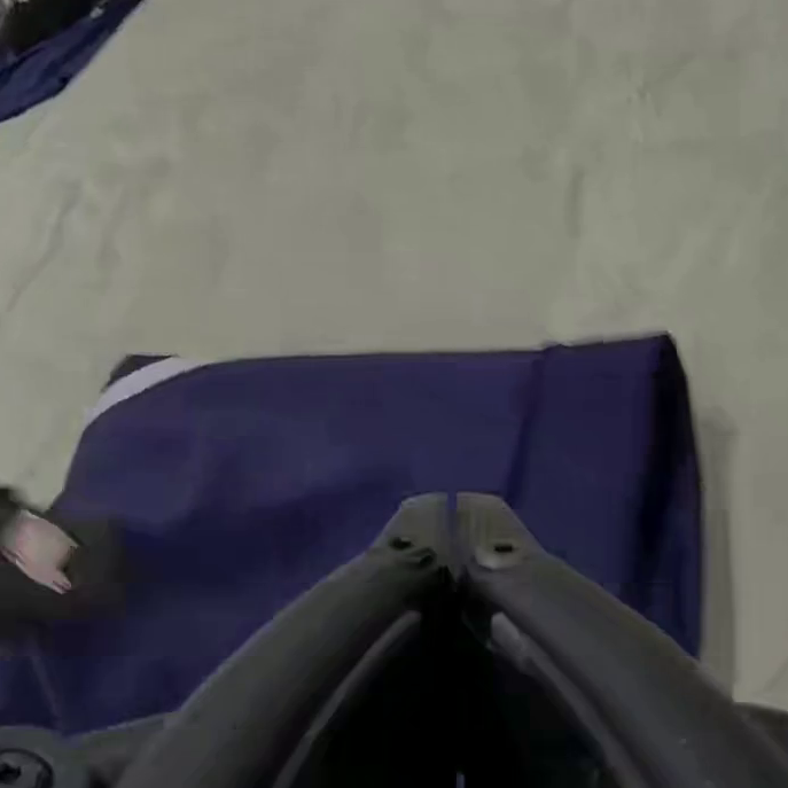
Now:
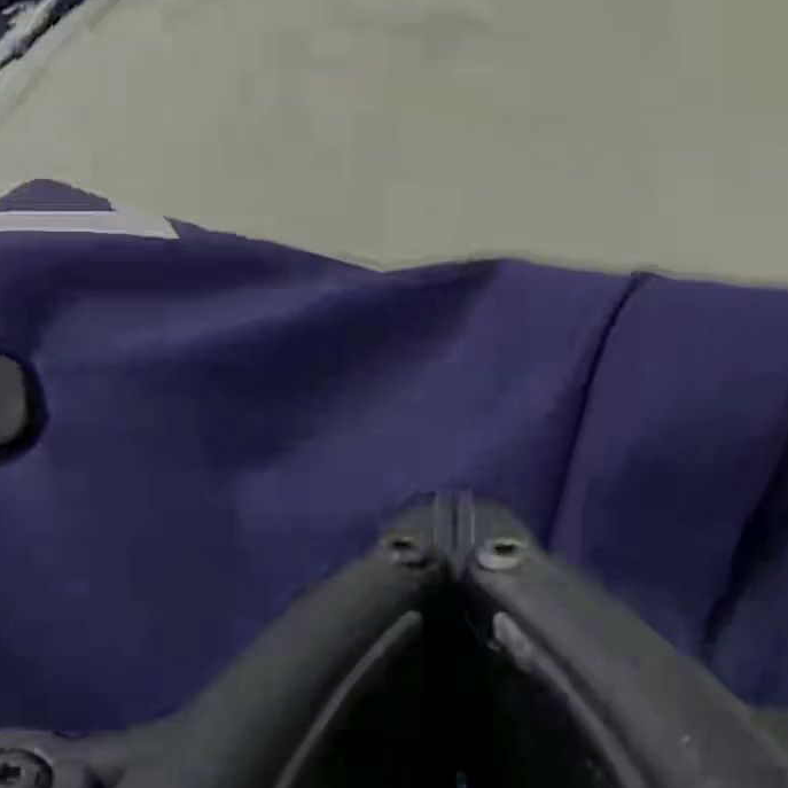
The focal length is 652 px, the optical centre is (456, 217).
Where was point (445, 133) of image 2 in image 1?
[136, 249]
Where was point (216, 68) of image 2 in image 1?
[25, 208]
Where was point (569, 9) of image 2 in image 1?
[224, 154]
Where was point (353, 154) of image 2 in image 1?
[89, 267]
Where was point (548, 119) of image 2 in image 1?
[187, 236]
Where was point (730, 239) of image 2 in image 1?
[251, 299]
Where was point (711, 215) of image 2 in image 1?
[247, 286]
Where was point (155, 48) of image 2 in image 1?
out of view
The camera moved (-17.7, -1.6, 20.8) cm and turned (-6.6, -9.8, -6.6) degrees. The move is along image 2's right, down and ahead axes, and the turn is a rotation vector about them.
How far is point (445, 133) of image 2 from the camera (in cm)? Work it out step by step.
Match in image 1: (136, 249)
Lens distortion: too large to triangulate
Estimated depth ≈ 35.2 cm
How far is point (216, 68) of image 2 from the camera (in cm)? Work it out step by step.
Match in image 1: (25, 208)
Lens distortion: too large to triangulate
Estimated depth ≈ 52.6 cm
